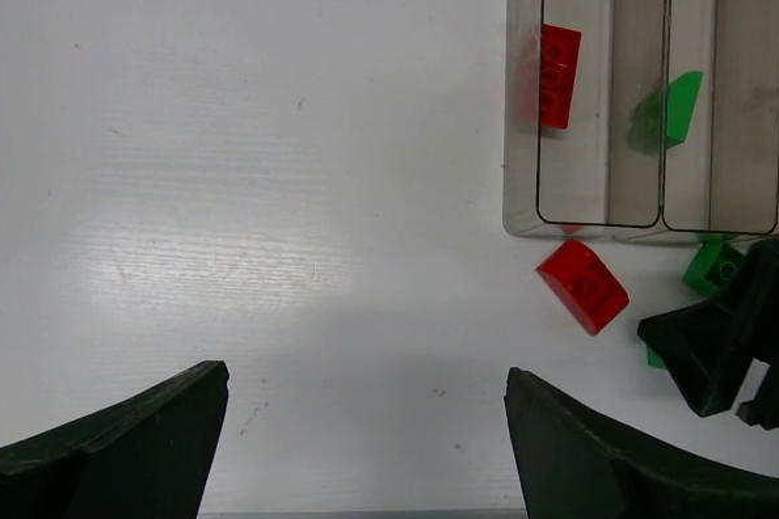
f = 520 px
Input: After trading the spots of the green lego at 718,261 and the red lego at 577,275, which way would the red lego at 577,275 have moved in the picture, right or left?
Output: right
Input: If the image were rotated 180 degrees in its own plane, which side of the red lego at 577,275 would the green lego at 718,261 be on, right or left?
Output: left
